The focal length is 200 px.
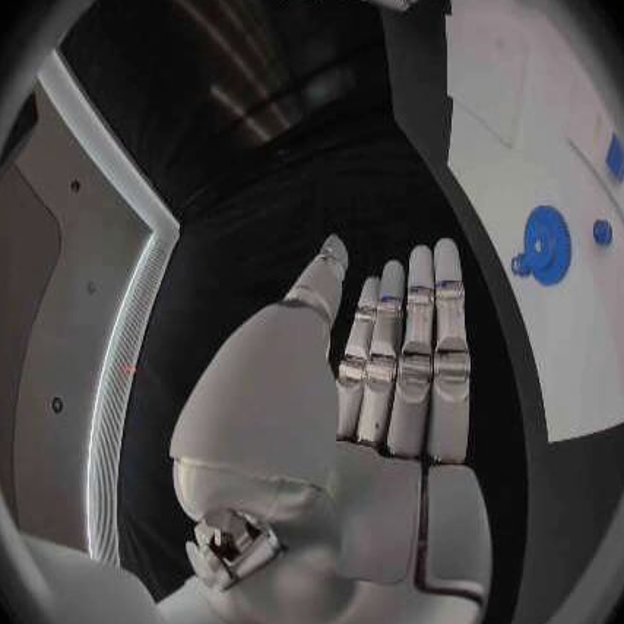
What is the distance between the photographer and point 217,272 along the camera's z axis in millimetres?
1019

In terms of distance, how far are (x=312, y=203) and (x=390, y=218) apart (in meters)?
0.400

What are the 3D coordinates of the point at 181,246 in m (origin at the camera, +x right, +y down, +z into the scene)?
(-1.006, -0.418, 1.322)

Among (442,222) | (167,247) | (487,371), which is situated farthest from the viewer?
(167,247)

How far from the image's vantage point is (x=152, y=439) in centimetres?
76.7

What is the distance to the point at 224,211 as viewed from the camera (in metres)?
1.248

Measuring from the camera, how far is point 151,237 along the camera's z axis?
121.5 centimetres

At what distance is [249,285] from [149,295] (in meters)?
0.967

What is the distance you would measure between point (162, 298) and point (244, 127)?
1.064m

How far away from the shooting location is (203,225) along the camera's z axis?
129.6 cm

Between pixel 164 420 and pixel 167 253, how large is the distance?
3.480ft

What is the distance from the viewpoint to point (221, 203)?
131.3 cm

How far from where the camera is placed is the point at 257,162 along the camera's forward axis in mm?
1220

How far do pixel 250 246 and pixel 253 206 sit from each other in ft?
0.910

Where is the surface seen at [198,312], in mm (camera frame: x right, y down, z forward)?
(-608, -5, 958)

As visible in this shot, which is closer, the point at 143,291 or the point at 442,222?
the point at 442,222

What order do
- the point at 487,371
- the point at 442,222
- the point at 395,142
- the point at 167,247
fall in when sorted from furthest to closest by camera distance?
the point at 167,247 → the point at 395,142 → the point at 442,222 → the point at 487,371

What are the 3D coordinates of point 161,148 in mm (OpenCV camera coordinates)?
(-1064, -941, 995)

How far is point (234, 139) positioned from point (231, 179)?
0.840 feet

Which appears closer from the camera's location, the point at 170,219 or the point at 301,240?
the point at 301,240

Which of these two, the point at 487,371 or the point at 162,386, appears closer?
the point at 487,371

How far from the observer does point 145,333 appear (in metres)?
1.115

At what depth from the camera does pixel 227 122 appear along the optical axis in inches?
38.44
